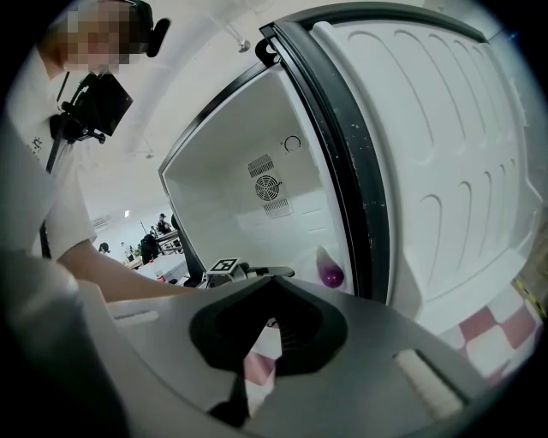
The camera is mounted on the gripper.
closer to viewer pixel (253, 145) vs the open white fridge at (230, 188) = Pixel (253, 145)
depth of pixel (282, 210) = 42.7 cm
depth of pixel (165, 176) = 30.2 cm
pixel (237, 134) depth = 26.7 cm
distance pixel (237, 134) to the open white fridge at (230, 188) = 24.3 cm
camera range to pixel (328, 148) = 10.3 cm
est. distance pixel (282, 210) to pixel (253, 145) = 22.0 cm
